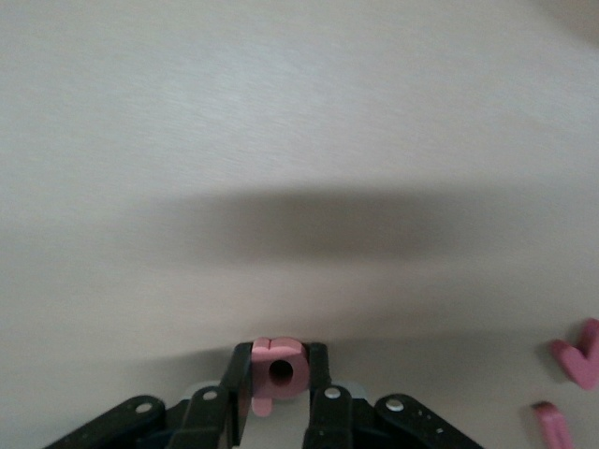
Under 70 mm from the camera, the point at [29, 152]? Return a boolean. false
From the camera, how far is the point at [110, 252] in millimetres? 149 mm
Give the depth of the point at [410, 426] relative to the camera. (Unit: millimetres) 99 mm
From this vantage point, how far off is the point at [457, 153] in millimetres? 141 mm
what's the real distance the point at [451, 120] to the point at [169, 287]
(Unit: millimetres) 132 mm
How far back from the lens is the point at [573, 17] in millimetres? 132 mm
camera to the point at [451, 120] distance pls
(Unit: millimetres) 139 mm
